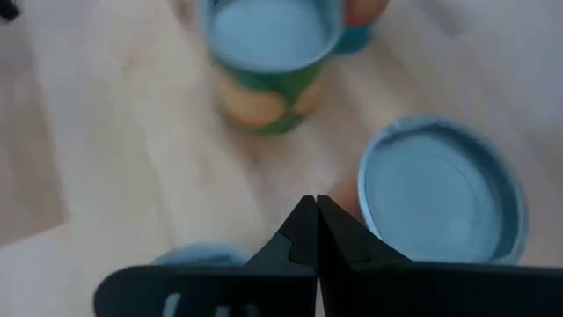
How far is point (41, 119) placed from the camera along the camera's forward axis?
0.531ft

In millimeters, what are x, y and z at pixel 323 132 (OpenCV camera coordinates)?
(23, -18, 175)

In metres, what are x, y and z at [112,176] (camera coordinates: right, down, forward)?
(-0.093, 0.008, 0.153)

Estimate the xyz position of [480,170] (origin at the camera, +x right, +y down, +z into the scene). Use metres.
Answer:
(0.080, 0.004, 0.116)

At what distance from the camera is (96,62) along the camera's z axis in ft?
0.588

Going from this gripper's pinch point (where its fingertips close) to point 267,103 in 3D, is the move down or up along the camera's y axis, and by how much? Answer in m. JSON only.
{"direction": "up", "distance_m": 0.047}

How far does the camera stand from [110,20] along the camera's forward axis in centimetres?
19.3

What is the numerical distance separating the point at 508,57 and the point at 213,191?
0.769 feet

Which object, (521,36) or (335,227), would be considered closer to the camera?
(335,227)

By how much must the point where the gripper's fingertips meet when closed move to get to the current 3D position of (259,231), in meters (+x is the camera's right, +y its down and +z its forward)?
(-0.024, 0.018, 0.040)

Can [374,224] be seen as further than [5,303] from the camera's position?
No

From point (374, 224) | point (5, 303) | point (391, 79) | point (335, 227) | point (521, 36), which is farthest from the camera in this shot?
point (521, 36)

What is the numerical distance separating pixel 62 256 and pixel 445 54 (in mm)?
267

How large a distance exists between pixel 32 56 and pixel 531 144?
32.3cm

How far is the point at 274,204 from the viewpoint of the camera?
0.510ft

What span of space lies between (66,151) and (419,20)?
0.835 ft

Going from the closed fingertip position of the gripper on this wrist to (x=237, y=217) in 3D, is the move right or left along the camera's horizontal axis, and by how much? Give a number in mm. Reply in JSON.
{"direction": "left", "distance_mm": 36}

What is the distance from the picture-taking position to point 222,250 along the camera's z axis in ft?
0.375

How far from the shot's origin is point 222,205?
0.500 ft

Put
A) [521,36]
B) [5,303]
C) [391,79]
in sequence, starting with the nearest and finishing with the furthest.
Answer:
[5,303]
[391,79]
[521,36]

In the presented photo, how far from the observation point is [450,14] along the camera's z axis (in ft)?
0.738

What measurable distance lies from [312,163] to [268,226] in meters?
0.044

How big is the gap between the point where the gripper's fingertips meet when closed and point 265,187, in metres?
0.054

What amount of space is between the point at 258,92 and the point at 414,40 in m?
0.146

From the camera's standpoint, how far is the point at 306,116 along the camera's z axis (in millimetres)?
174

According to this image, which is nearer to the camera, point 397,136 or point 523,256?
point 397,136

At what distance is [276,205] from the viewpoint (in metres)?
0.155
